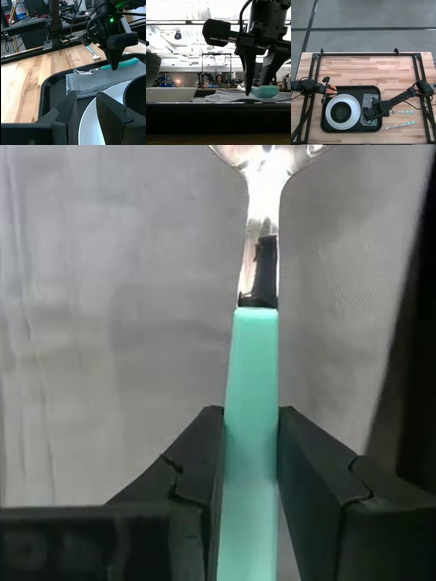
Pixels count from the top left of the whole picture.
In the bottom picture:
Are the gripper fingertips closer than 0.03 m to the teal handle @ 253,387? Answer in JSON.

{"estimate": true}

